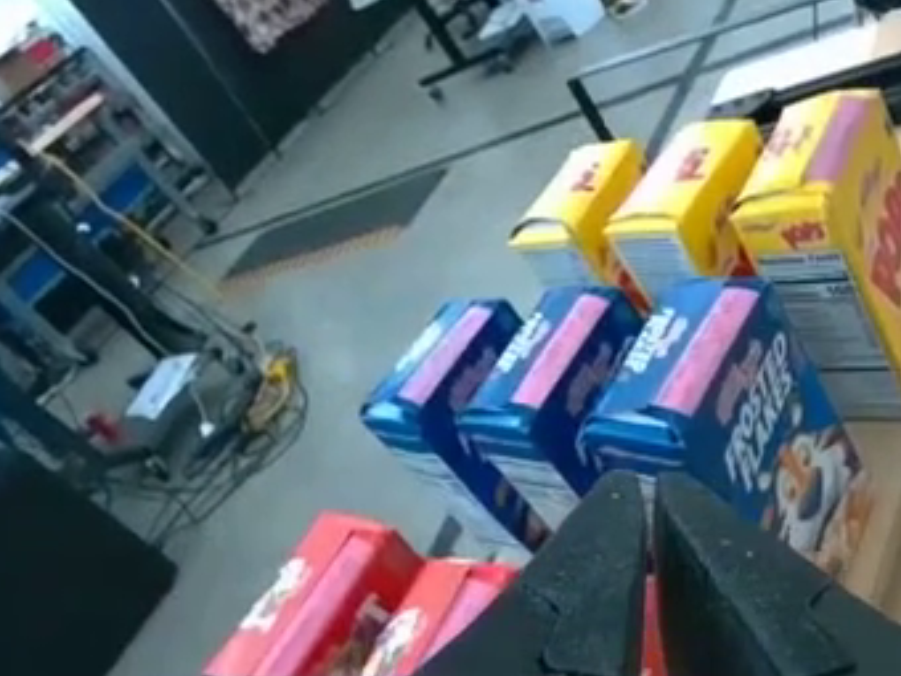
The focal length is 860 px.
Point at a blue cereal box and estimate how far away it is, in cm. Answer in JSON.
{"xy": [552, 372], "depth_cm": 30.9}
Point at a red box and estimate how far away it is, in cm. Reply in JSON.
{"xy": [300, 642], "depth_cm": 27.5}
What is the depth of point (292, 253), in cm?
404.6
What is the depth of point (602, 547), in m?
0.082
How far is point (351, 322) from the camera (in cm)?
310.4
